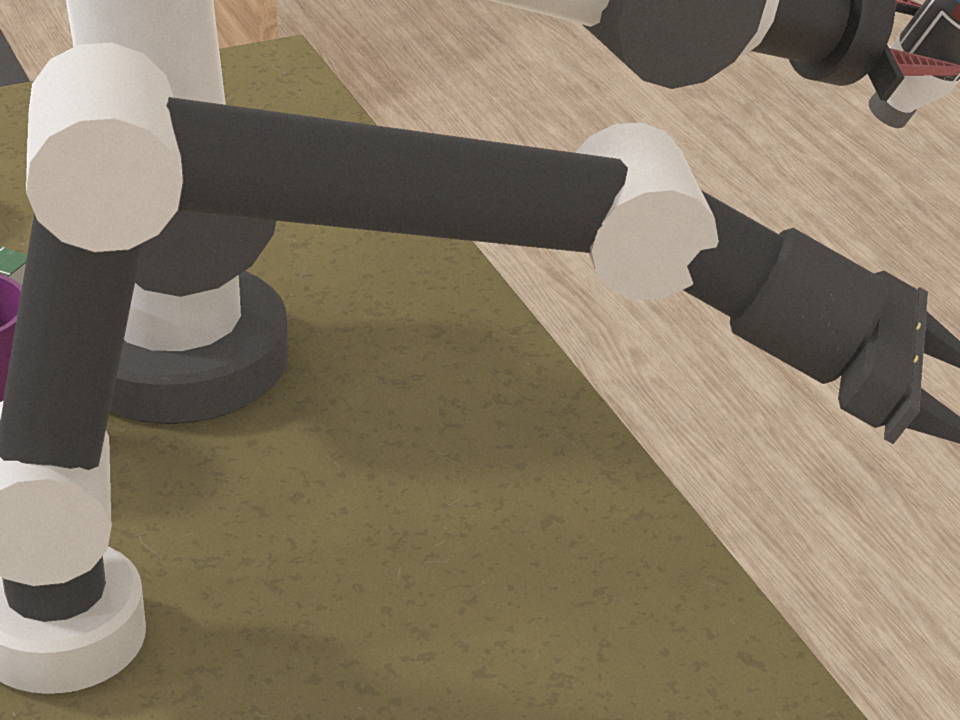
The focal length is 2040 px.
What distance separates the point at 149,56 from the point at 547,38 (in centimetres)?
269.7

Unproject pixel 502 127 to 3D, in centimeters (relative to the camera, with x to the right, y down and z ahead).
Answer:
(3.8, -39.2, 343.9)

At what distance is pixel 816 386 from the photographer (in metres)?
2.845

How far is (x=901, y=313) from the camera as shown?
105.1 centimetres

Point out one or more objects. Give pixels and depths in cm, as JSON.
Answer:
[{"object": "bottle", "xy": [925, 41], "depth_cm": 132.9}]

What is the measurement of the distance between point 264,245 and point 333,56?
2.546 m

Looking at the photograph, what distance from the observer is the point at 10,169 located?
1.417 metres

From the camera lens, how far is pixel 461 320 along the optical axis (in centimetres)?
127.5

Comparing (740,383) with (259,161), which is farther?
(740,383)

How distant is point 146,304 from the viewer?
1163mm

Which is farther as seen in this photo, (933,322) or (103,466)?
(933,322)

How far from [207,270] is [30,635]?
0.814 feet

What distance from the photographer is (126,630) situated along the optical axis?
1002 mm

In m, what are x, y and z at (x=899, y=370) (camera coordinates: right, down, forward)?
(0.206, 0.005, 1.004)

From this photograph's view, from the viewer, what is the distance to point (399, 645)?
1.033m

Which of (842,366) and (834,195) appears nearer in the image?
(842,366)

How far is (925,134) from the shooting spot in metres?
3.449

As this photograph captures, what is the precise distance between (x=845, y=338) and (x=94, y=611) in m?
0.395
